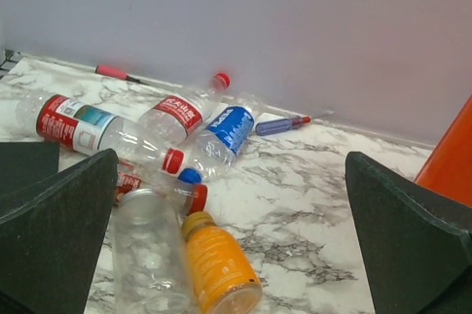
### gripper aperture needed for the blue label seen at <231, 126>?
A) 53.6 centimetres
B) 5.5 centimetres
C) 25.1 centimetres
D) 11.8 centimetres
B

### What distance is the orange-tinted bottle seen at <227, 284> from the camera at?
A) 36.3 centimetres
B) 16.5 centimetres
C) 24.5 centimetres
A

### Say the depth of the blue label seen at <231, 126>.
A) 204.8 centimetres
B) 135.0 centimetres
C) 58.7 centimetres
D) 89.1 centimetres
C

